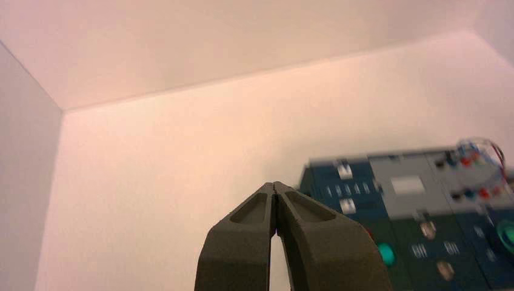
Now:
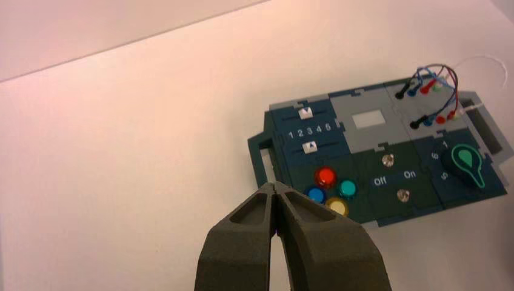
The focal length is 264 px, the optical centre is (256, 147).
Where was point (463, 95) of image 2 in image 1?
[509, 172]
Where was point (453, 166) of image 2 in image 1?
[499, 244]
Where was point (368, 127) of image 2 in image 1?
[408, 193]
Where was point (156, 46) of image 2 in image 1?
[206, 92]
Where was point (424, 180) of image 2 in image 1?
[468, 258]
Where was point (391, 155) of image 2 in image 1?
[432, 226]
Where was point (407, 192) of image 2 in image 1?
[449, 265]
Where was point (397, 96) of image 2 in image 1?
[437, 164]
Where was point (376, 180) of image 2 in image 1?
[415, 251]
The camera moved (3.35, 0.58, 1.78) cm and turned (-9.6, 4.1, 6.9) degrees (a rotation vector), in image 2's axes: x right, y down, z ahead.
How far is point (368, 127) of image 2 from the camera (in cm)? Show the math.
In image 1: (408, 193)
Lens distortion: small
Without the rotation = (408, 193) rotated by (9.6, -4.1, -6.9) degrees = (384, 131)
Shift in x = 384 - 368 = 16 px
Pixels from centre = 384 - 256 = 128 px
Depth = (focal length * move right - pixels from centre * move ahead) / shift = (264 * 3.35 - 128 * 1.78) / 16 = (884.4 - 227.84) / 16 = 656.56 / 16 = 41.0 cm
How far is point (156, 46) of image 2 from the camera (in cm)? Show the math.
In image 1: (206, 92)
Lens distortion: small
Without the rotation = (206, 92) rotated by (9.6, -4.1, -6.9) degrees = (174, 51)
Shift in x = 174 - 156 = 18 px
Pixels from centre = 174 - 256 = -82 px
Depth = (focal length * move right - pixels from centre * move ahead) / shift = (264 * 3.35 - (-82) * 1.78) / 18 = (884.4 - (-145.96)) / 18 = 1030.36 / 18 = 57.2 cm
